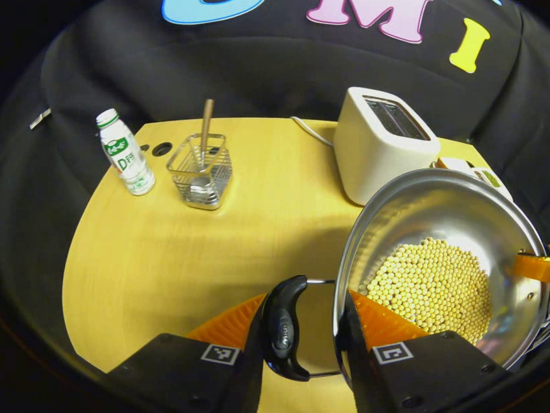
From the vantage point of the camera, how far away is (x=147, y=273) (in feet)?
0.911

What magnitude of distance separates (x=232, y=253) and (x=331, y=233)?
0.157 meters

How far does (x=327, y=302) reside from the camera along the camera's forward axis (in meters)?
0.251

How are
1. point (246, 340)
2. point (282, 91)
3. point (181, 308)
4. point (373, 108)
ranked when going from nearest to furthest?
point (246, 340), point (181, 308), point (373, 108), point (282, 91)

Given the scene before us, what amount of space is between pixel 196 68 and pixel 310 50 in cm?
31.9

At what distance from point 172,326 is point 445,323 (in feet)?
1.080

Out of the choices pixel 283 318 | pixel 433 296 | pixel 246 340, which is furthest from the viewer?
pixel 433 296

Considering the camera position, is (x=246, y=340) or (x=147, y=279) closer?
(x=246, y=340)

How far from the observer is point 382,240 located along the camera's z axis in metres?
0.178

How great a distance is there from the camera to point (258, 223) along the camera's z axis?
0.341 meters

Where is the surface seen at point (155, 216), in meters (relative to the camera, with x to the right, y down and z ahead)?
(-0.216, 0.023, 0.343)

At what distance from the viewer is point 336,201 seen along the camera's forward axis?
14.54 inches

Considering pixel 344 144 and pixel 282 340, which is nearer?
pixel 282 340

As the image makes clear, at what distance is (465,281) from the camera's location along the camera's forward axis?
15.5cm

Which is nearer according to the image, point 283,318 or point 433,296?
point 283,318

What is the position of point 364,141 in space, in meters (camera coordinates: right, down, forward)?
(0.127, -0.108, 0.276)

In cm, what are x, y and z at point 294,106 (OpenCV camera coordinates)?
(5.1, -34.5, 58.9)

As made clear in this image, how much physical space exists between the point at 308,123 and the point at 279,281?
1.475 feet

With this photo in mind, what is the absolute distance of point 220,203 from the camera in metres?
0.354

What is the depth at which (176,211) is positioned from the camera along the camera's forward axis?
35.3 centimetres

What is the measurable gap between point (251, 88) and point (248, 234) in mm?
478

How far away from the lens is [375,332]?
7.3cm

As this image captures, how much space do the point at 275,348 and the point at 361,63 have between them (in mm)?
696
